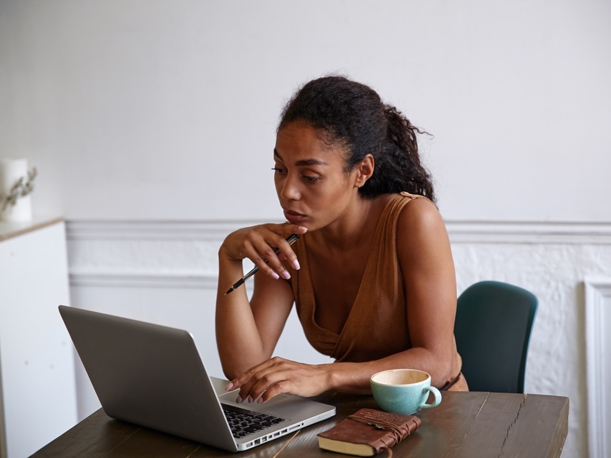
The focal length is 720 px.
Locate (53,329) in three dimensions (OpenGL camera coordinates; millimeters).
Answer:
(-979, -391, -2827)

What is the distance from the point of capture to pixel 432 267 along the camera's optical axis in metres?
1.59

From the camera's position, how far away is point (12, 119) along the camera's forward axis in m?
2.97

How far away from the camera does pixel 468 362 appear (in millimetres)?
1937

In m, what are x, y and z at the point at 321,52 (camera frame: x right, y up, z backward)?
(0.06, 0.64, -2.64)

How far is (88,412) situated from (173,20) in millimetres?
1640

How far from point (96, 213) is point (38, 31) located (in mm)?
761

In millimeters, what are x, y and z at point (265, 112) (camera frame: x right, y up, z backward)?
(-150, 438, -2716)

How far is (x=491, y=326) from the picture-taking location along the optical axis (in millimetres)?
1911

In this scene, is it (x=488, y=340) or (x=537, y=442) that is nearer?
(x=537, y=442)

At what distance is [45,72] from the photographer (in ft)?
9.59

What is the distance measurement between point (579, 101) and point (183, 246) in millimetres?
1567

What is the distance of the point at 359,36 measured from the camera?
2.59 metres

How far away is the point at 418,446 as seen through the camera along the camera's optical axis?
44.8 inches

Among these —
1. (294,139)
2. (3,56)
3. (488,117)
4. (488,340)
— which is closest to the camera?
(294,139)

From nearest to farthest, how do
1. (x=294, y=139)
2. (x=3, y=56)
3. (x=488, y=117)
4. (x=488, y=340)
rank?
(x=294, y=139)
(x=488, y=340)
(x=488, y=117)
(x=3, y=56)

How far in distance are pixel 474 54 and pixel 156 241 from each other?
1419mm

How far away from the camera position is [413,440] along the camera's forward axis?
1.16m

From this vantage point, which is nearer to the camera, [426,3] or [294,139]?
[294,139]

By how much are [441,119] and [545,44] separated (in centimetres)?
42

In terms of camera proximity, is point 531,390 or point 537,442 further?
point 531,390

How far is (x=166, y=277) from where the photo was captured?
290cm

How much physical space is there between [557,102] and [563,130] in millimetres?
97
